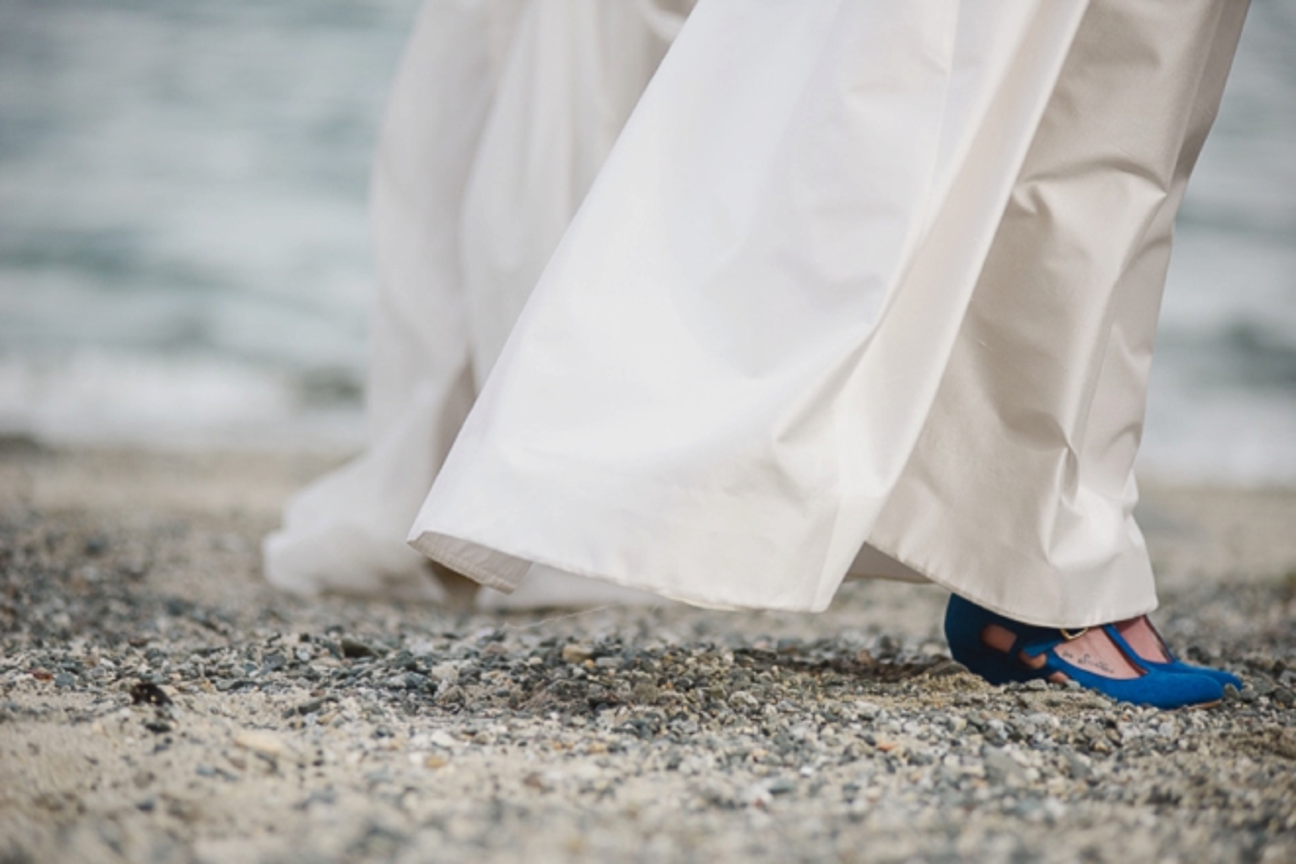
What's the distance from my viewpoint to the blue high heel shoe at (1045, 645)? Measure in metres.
I'd say 1.419 m.
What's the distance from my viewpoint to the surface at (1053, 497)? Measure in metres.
I'd say 1.337 m.
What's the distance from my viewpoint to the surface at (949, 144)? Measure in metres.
I'd say 1.249 m.
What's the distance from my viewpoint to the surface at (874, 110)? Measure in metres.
I'd say 1.249 m.
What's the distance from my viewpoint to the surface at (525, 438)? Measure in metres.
I'd say 1.213 m.
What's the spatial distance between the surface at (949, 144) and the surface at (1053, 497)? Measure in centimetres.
~27.9 cm
